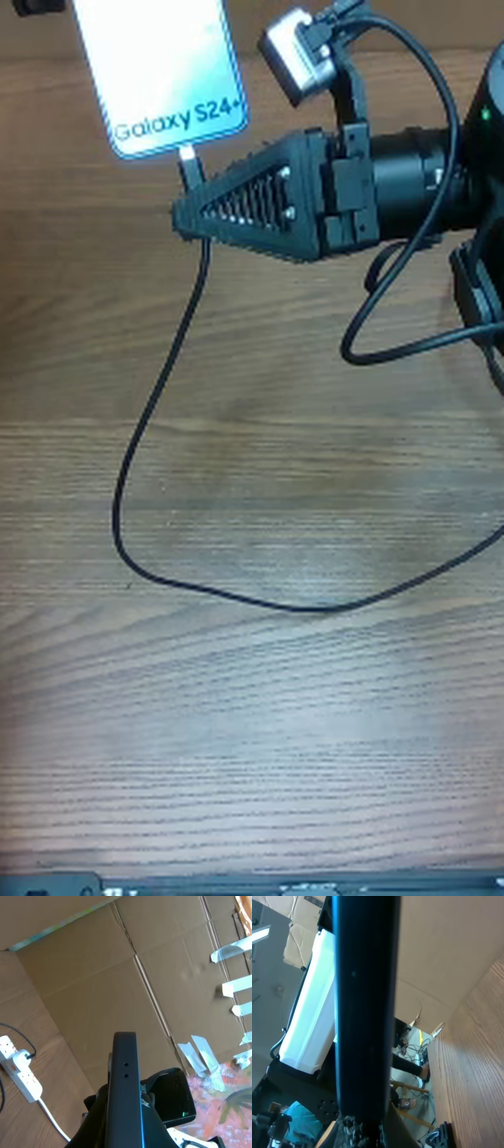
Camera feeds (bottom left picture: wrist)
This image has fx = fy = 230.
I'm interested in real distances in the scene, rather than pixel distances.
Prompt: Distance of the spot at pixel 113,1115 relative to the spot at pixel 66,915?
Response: ~85.0 cm.

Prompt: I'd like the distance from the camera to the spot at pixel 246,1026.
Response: ~98.0 cm.

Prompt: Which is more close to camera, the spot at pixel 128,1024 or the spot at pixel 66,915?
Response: The spot at pixel 66,915.

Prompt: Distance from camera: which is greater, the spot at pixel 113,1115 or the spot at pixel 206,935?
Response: The spot at pixel 206,935.

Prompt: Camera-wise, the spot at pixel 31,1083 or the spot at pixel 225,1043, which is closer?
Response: The spot at pixel 31,1083.

